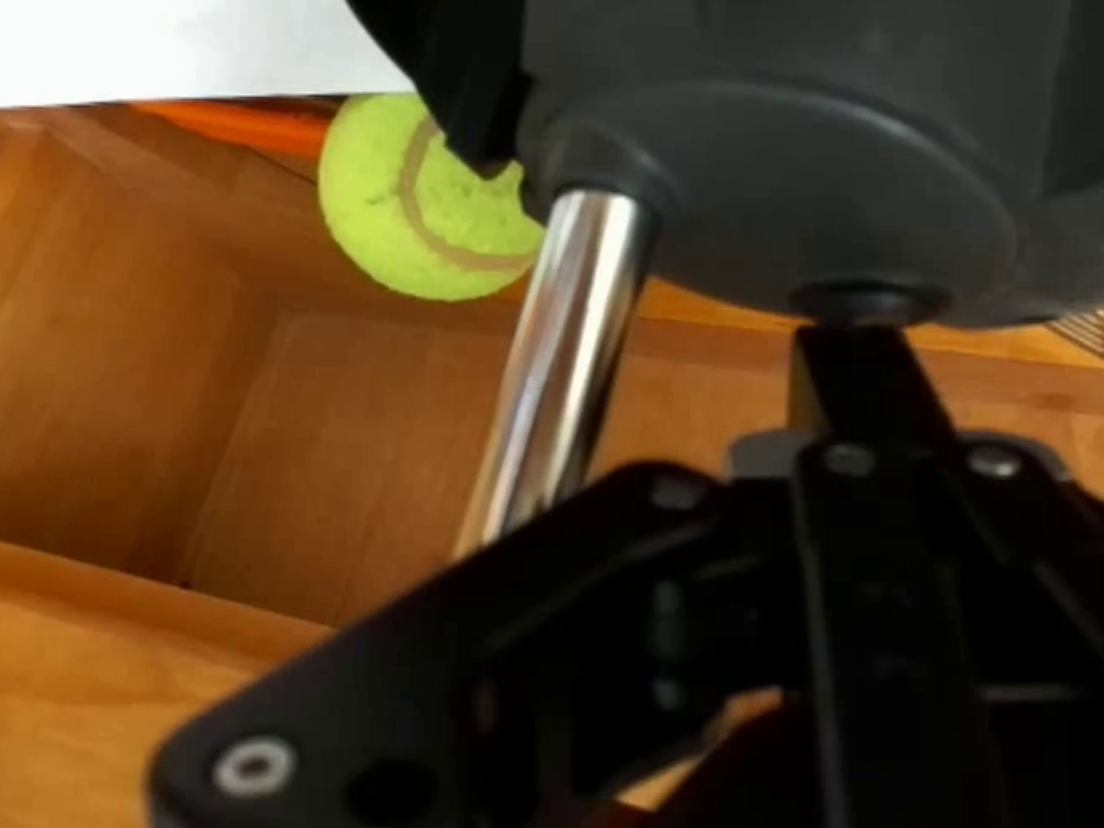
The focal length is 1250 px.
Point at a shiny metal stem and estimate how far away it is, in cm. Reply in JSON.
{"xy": [587, 274], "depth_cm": 15.7}
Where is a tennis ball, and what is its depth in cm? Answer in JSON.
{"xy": [429, 223], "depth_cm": 29.8}
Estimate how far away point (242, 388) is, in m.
0.511
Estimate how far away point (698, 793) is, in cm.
8.6
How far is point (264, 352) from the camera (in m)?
0.518
